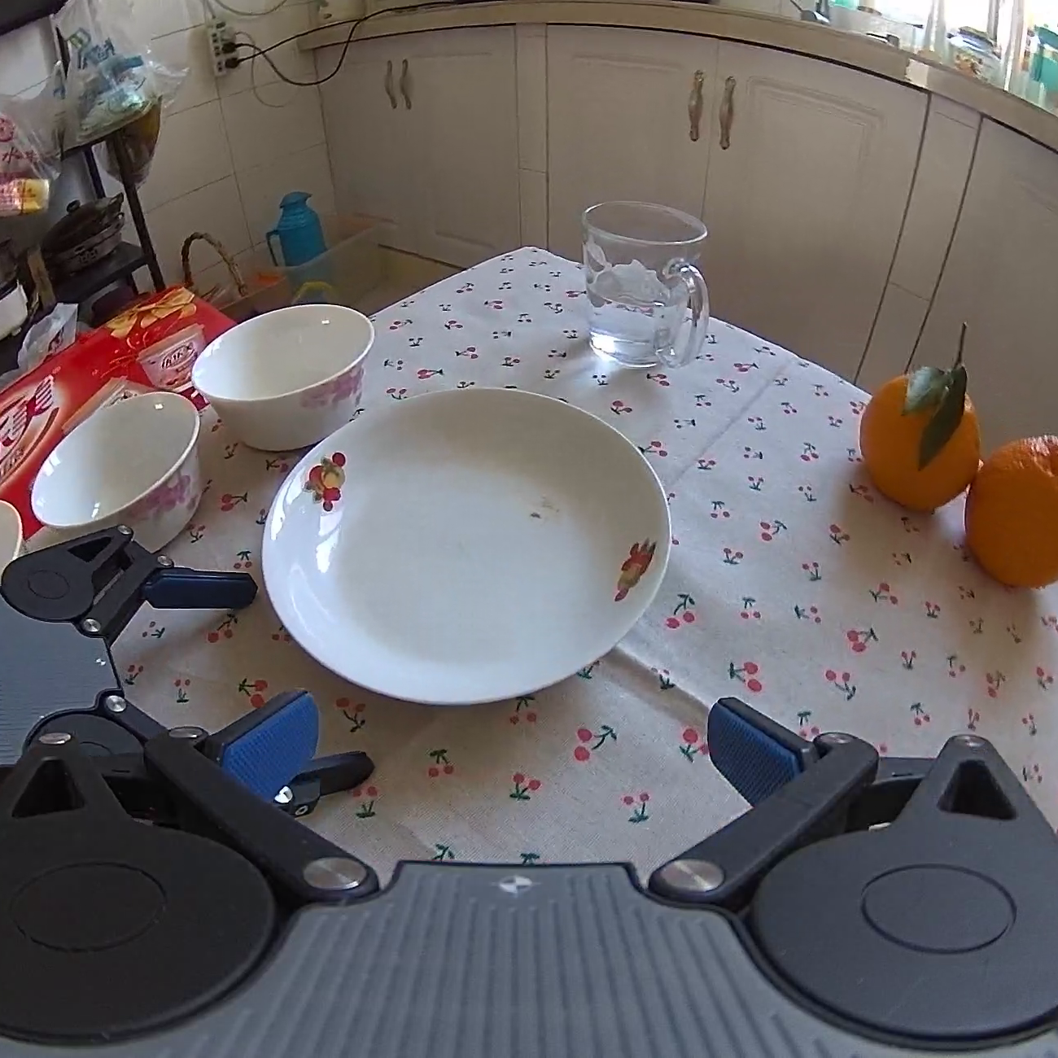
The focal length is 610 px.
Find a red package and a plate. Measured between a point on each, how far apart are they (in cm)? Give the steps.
Red package: at (8, 435), depth ≈ 43.1 cm
Plate: at (465, 545), depth ≈ 29.3 cm
Gap in the image plane ≈ 48.9 cm
Depth gap = 43.1 − 29.3 = 13.8 cm
Total distance = √(gap in the image plane² + depth gap²) = √(48.9² + 13.8²) = 50.8 cm
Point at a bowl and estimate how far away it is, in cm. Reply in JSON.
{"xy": [284, 376], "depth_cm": 35.9}
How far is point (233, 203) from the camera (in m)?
1.38
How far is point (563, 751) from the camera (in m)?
0.23
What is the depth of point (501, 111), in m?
1.07
